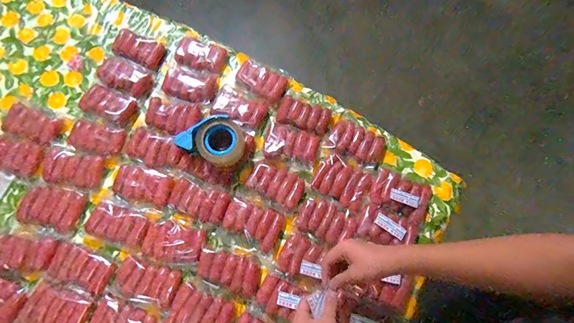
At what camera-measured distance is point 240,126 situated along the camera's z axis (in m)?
0.759

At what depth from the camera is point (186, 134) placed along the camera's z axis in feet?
2.246

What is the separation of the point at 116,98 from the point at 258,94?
1.177 feet

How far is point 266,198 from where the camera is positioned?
28.34 inches

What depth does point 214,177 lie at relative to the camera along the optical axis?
0.747 meters

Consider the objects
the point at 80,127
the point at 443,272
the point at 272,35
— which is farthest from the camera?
the point at 272,35

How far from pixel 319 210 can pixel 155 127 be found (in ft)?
1.479

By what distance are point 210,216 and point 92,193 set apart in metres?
0.292

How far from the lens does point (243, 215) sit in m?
0.704

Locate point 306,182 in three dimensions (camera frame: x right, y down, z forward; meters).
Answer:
(0.047, 0.050, 0.736)

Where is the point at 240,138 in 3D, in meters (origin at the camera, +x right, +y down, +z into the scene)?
(-0.110, -0.055, 0.726)

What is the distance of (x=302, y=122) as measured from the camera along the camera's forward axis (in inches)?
30.58

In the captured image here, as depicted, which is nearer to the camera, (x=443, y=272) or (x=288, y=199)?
(x=443, y=272)

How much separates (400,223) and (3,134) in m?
0.961

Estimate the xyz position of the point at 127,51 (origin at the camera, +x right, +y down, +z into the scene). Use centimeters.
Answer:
(-41.8, -29.0, 81.2)

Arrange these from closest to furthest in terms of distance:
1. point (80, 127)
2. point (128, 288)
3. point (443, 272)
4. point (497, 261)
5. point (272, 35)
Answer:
point (497, 261)
point (443, 272)
point (128, 288)
point (80, 127)
point (272, 35)

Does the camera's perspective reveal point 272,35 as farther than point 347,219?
Yes

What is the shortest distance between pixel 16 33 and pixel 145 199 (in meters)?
0.592

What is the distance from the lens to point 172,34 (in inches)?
33.56

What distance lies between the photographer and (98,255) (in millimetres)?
683

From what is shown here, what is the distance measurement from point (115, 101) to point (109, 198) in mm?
239

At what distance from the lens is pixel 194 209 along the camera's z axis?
2.326 ft

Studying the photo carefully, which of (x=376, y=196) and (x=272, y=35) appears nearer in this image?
(x=376, y=196)
